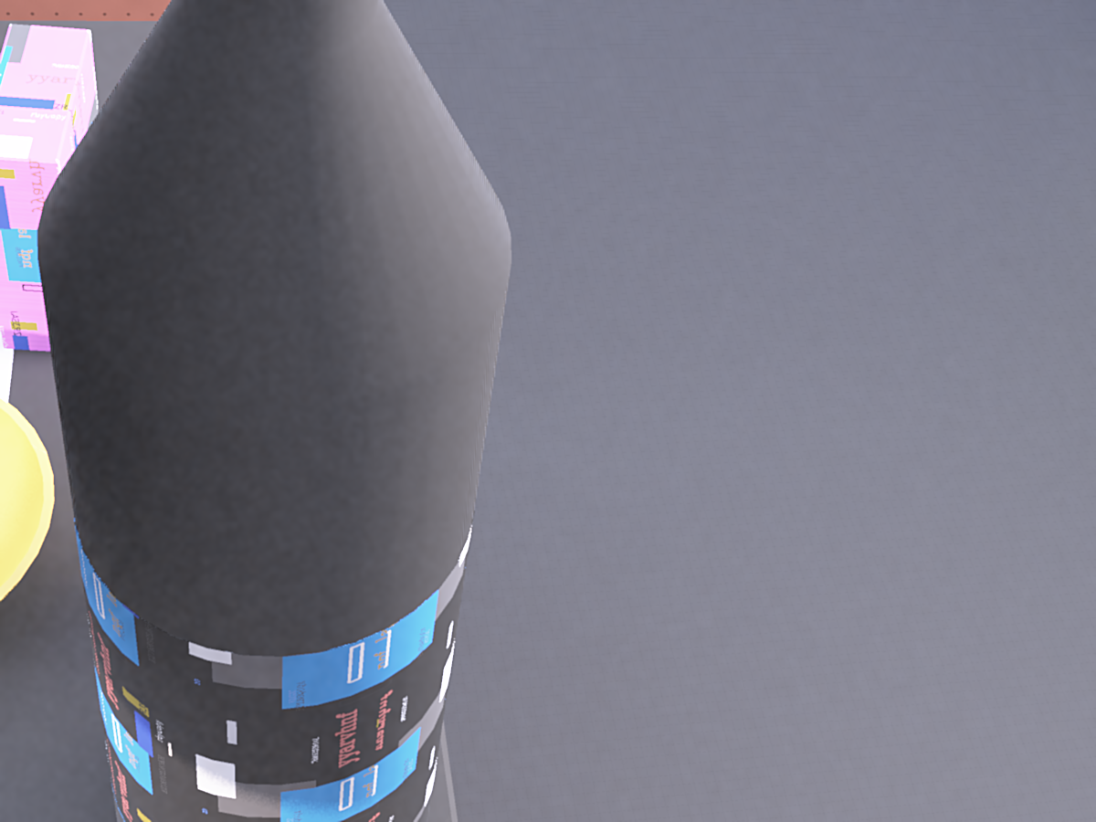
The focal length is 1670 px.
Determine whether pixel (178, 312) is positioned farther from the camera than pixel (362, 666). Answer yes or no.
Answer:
No
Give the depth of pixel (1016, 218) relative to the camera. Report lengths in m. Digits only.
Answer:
1.77
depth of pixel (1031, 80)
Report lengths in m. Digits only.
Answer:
1.94
